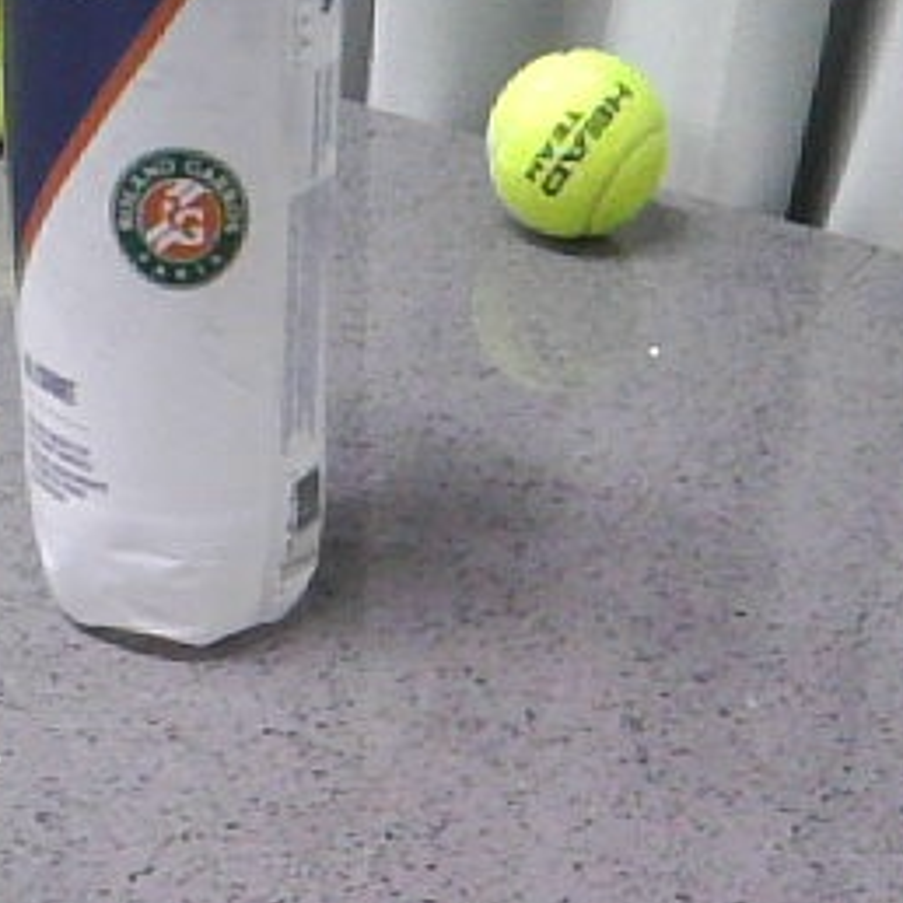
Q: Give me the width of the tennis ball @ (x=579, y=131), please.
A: 0.064 metres
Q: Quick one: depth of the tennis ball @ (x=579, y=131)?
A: 0.608 metres
